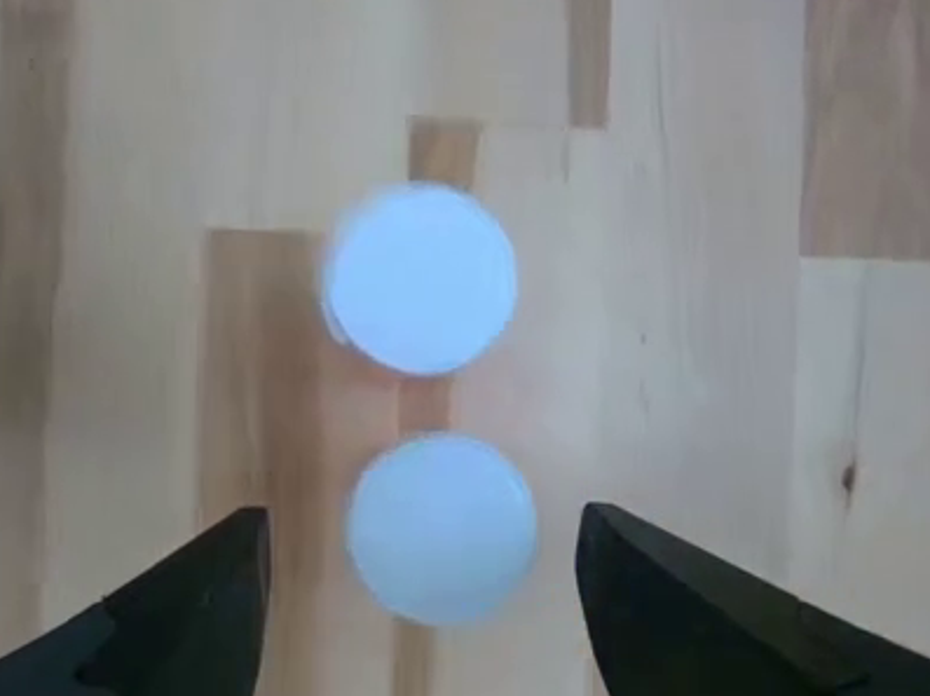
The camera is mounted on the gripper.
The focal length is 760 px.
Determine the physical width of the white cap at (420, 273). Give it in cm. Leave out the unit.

2.6

